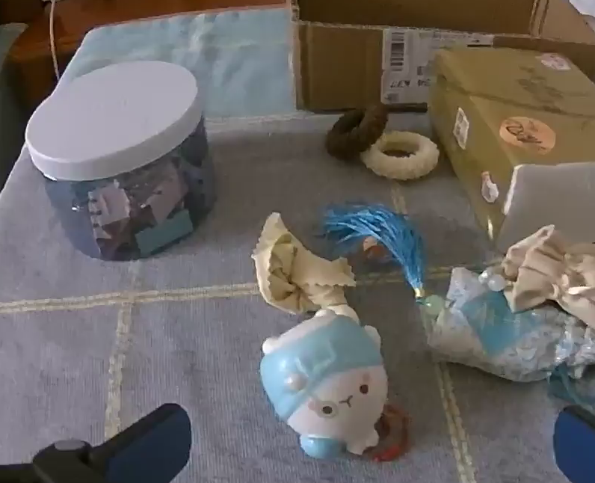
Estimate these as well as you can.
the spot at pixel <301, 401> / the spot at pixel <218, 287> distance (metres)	0.10
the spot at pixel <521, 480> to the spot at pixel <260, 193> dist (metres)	0.21
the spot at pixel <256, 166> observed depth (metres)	0.34
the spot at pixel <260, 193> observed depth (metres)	0.33
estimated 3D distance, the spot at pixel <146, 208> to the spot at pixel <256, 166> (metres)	0.09
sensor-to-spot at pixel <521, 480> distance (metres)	0.19
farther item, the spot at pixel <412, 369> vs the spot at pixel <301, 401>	spot at pixel <412, 369>
